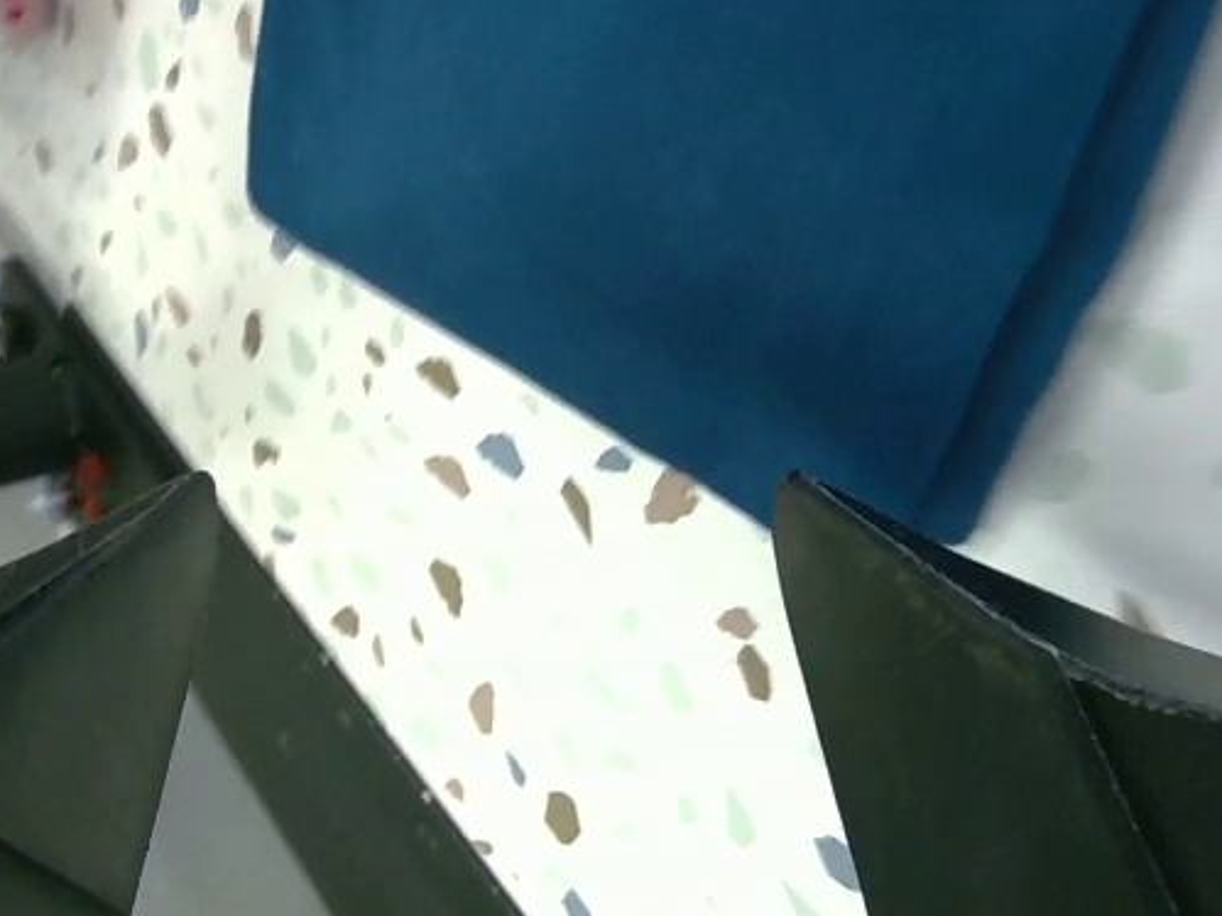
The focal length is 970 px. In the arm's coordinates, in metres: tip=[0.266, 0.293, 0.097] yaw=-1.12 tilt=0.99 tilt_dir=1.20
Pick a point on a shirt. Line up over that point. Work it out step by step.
Shirt: at (753, 99)
Where the gripper would land: (749, 417)
Error right in the image ~ 0.001 m
Error up in the image ~ 0.063 m
Image right, in the arm's axes = (cos(yaw), sin(yaw)) = (cos(-1.12), sin(-1.12)) = (0.436, -0.900)
Image up, in the arm's axes = (-sin(yaw), cos(yaw)) = (0.900, 0.436)
Move = error right * image right + error up * image up = 0.001 * (0.436, -0.900) + 0.063 * (0.900, 0.436) = (0.057, 0.027) m
Goal = tip + move = (0.266, 0.293) + (0.057, 0.027) = (0.323, 0.320) m
Distance to move = sqrt(0.057**2 + 0.027**2) = 0.063 m
Already lined up (within 0.02 m)? 0.063 >= 0.02, so no
